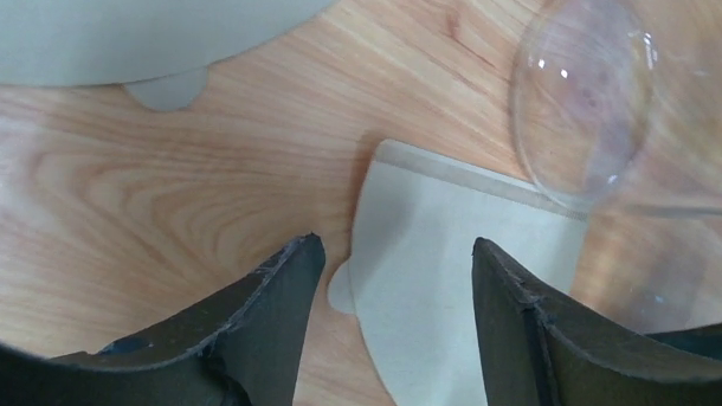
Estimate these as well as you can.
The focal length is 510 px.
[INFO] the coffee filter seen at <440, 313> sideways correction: right 1.8 centimetres
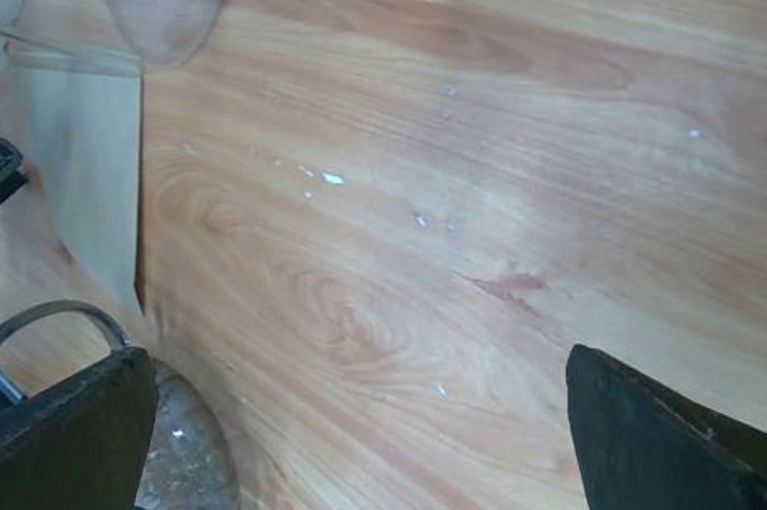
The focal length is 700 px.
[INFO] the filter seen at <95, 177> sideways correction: left 12.3 centimetres
